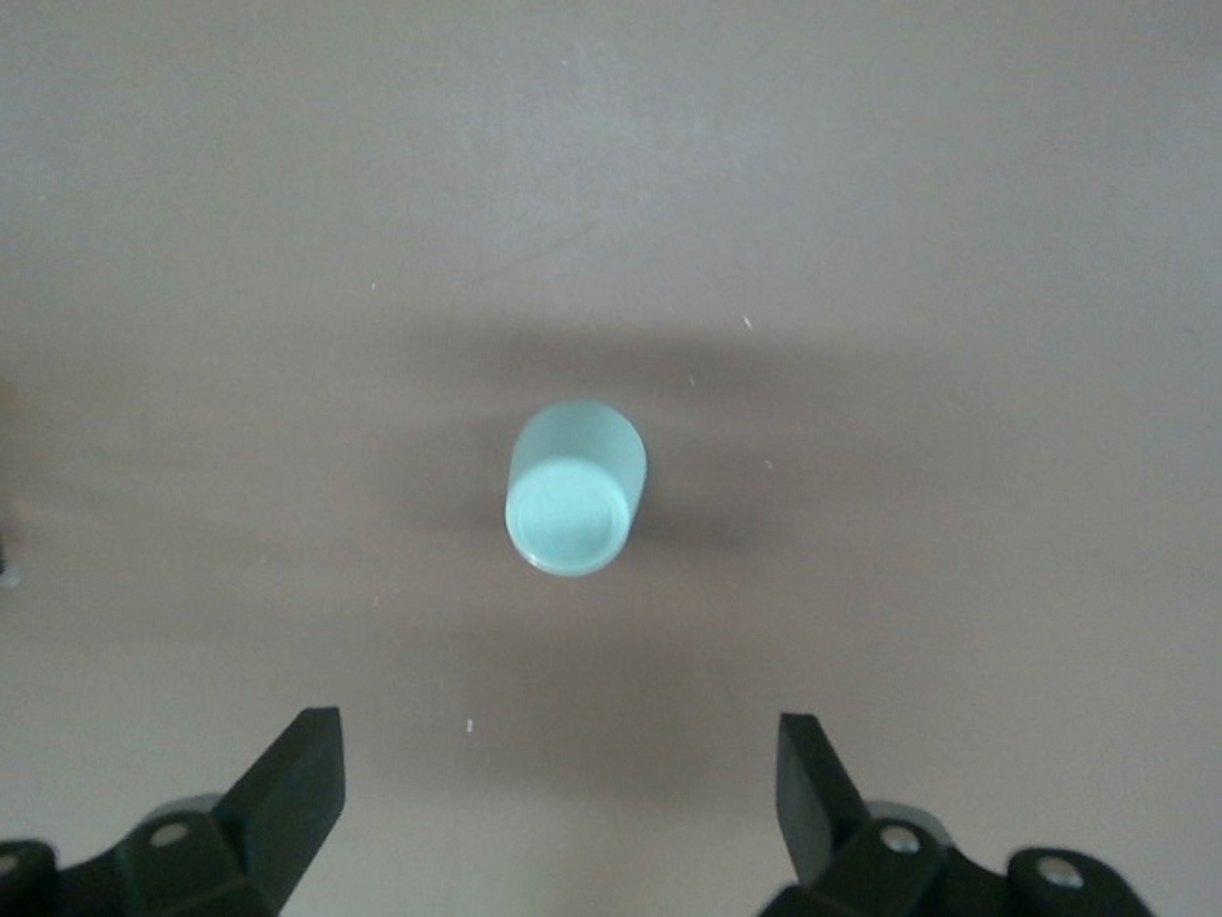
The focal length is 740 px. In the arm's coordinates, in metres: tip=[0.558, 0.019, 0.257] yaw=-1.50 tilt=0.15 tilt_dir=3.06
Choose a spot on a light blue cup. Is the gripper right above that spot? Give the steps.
Light blue cup: pixel (579, 453)
Going straight down, the gripper lands at: (596, 493)
Error right in the picture: about -0.007 m
Error up in the picture: about 0.015 m
Picture right, in the arm's axes = (cos(yaw), sin(yaw)) = (cos(-1.50), sin(-1.50)) = (0.071, -0.997)
Picture up, in the arm's axes = (-sin(yaw), cos(yaw)) = (0.997, 0.071)
Move = error right * picture right + error up * picture up = -0.007 * (0.071, -0.997) + 0.015 * (0.997, 0.071) = (0.014, 0.008) m
Target = tip + move = (0.558, 0.019) + (0.014, 0.008) = (0.572, 0.027) m
Distance to move = sqrt(0.014^2 + 0.008^2) = 0.016 m
Lined up (within 0.02 m)? 0.016 < 0.02, so yes
